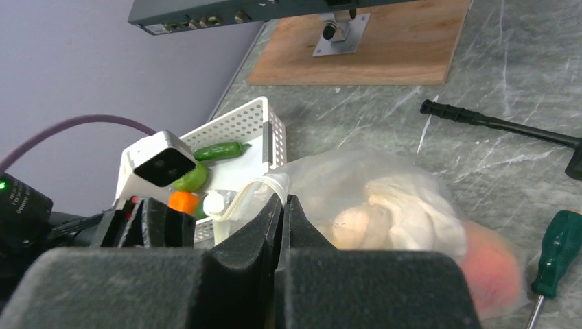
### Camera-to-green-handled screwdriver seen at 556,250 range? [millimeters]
The camera is 280 mm from the green-handled screwdriver seen at 556,250.

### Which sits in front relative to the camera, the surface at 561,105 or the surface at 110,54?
Looks like the surface at 561,105.

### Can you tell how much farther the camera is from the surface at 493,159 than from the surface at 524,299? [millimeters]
Looks like 80 mm.

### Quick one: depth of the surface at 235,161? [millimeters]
I'd estimate 610 mm.

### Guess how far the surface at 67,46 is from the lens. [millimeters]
Somewhere near 550 mm.

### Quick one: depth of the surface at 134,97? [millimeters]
Depth: 656 mm.

